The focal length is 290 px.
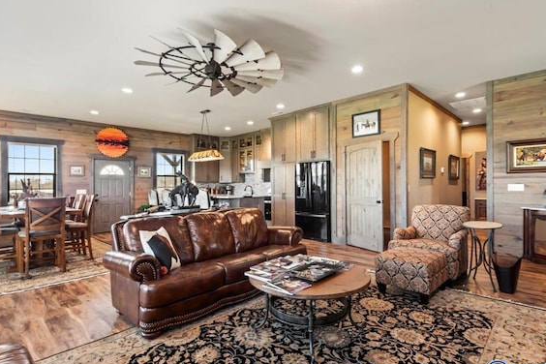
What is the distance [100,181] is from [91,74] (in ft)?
13.2

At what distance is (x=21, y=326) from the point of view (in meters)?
2.54

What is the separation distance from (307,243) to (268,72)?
12.2ft

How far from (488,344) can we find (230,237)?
2543mm

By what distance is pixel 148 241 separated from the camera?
263 centimetres

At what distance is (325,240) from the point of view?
19.7 ft

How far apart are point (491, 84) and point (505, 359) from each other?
4.43 m

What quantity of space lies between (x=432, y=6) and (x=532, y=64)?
2.59 m

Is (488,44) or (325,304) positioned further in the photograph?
(488,44)

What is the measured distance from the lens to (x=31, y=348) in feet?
7.16

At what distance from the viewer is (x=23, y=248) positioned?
4283 mm

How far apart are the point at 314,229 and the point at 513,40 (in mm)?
4339

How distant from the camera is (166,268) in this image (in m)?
2.55

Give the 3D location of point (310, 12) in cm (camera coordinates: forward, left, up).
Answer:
(282, -35, 161)

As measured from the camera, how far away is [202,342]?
222cm

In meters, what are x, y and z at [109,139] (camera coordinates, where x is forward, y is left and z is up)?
(7.69, 4.25, 1.09)

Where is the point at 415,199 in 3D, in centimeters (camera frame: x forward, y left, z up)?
(519, -255, -32)

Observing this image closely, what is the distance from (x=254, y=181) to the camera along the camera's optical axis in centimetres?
933

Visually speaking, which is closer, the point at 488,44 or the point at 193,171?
the point at 488,44

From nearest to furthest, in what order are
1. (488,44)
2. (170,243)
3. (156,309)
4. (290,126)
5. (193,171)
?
(156,309) → (170,243) → (488,44) → (290,126) → (193,171)

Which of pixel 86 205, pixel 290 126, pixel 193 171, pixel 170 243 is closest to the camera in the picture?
pixel 170 243

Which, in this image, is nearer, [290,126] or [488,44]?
[488,44]

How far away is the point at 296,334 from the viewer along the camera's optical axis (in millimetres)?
2304
